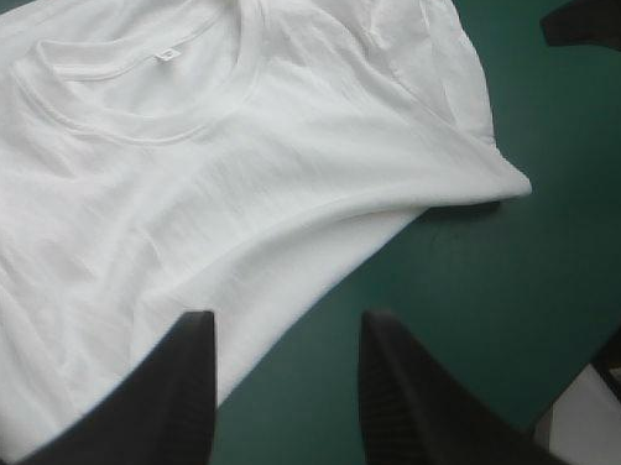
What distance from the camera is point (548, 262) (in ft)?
1.707

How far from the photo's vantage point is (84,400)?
34.6 cm

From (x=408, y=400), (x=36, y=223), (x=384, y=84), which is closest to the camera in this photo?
(x=408, y=400)

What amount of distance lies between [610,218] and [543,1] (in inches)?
9.28

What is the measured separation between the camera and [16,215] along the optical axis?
0.363 meters

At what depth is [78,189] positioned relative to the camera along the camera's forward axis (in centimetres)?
38.5

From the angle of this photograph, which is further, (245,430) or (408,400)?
(245,430)

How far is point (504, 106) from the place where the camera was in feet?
1.839

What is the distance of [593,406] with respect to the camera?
1.962 ft

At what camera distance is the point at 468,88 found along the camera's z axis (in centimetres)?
54.9

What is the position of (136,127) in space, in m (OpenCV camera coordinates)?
(-0.122, -0.073, 0.420)

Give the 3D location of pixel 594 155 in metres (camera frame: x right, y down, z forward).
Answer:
(0.264, -0.073, 0.581)

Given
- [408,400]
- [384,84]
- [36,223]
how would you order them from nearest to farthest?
[408,400] → [36,223] → [384,84]

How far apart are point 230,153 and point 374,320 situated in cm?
34.6

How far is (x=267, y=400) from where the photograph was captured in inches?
15.64

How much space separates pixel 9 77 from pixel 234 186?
6.57 inches

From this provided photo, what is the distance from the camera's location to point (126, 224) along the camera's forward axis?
0.392 metres

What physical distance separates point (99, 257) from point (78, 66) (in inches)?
5.70

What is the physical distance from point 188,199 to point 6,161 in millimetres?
115

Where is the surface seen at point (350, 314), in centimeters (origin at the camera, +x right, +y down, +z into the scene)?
(2.8, 5.8, 43.7)

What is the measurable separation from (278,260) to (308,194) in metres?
0.058

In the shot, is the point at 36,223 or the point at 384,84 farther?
the point at 384,84

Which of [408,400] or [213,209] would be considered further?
[213,209]
